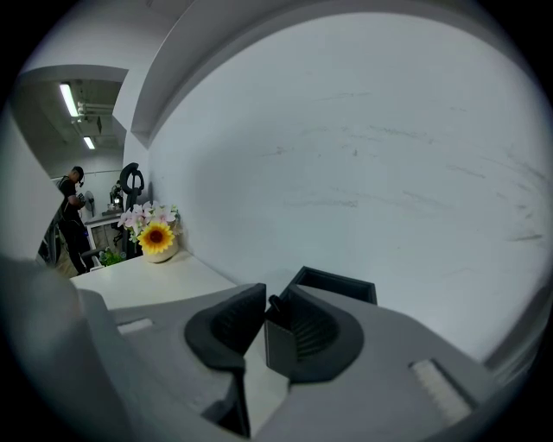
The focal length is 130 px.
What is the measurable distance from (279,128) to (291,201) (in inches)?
4.28

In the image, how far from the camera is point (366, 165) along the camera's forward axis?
0.122 metres

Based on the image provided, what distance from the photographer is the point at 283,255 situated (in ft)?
0.650

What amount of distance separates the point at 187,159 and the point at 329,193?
0.385 metres

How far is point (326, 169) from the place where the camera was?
146mm

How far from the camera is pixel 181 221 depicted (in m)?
0.390

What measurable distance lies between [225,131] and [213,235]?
0.228 metres

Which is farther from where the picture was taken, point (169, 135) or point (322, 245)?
point (169, 135)

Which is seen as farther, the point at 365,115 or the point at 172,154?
the point at 172,154

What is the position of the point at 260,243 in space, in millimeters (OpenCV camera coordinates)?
(-29, 41, 219)

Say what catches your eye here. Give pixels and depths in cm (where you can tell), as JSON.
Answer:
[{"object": "sunflower", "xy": [155, 237], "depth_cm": 28.0}, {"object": "person", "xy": [71, 216]}, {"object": "black square pen holder", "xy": [333, 280], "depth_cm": 13.2}]

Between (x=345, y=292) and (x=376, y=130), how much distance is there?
184mm

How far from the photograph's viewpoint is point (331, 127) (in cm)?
13.2

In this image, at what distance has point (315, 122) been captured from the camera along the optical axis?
0.139 m

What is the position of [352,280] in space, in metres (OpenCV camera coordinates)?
(0.084, 0.067, 0.126)

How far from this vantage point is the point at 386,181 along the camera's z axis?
0.114 m

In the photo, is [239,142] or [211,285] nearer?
[239,142]

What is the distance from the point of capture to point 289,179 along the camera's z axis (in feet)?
0.566
